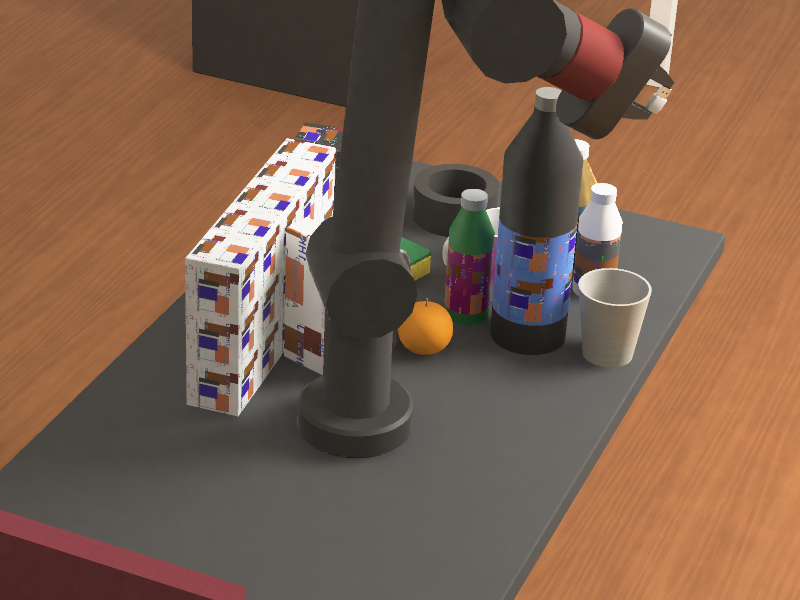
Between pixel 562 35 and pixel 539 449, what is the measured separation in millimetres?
491

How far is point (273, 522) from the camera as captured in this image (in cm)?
208.2

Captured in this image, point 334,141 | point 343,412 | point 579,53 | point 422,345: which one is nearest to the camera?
point 579,53

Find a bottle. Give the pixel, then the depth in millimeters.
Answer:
[598,234], 2434 millimeters

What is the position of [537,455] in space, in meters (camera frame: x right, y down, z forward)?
(0.147, 0.166, 2.201)

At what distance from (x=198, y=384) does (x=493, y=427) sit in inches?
12.71

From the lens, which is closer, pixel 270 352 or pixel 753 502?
pixel 270 352

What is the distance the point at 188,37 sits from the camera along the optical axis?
4561mm

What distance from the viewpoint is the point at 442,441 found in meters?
2.216

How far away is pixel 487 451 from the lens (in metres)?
2.204

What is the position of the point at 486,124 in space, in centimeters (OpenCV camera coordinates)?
(17.8, -36.2, 425.7)

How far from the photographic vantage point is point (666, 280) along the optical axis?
99.54 inches

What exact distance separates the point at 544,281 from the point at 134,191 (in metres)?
1.768

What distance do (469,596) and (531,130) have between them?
1.780 ft

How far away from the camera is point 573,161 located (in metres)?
2.262

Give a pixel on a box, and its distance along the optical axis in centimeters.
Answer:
(249, 277), 218.0 centimeters

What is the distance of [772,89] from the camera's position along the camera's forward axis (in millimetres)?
4464

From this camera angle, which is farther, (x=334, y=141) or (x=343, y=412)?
(x=334, y=141)

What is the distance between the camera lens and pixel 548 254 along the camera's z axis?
7.553 ft
